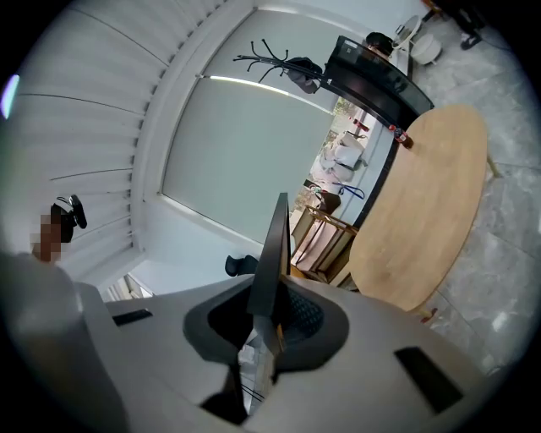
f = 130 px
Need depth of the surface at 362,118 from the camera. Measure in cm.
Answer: 115.6 centimetres
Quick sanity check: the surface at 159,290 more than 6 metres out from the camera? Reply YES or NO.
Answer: NO
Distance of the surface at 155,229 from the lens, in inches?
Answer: 70.0 inches
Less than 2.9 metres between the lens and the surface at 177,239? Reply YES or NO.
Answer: YES
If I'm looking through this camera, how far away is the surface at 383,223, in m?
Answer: 0.571 metres
